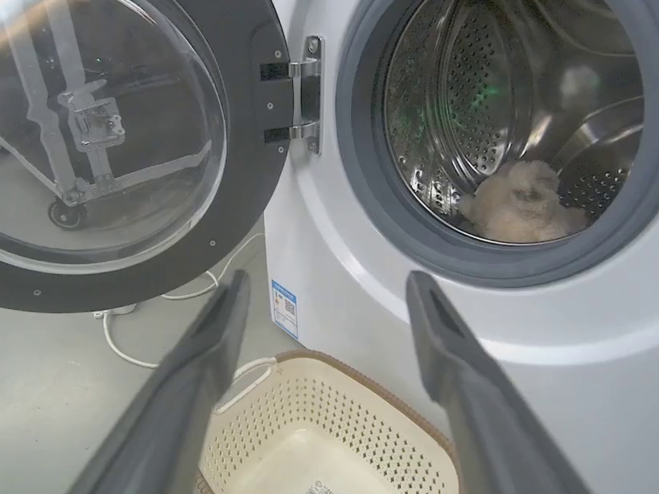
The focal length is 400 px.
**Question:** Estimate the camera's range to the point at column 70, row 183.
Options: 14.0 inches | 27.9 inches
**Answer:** 14.0 inches

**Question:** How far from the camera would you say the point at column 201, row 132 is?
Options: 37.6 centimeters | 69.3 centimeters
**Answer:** 37.6 centimeters

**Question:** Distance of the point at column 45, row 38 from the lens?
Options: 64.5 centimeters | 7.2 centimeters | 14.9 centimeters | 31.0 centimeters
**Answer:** 31.0 centimeters

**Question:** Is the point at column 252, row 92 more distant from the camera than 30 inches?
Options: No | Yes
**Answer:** No

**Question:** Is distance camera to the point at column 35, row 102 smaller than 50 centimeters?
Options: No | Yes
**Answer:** Yes

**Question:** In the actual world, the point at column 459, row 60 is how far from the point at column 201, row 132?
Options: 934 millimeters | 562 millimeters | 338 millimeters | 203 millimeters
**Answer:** 562 millimeters

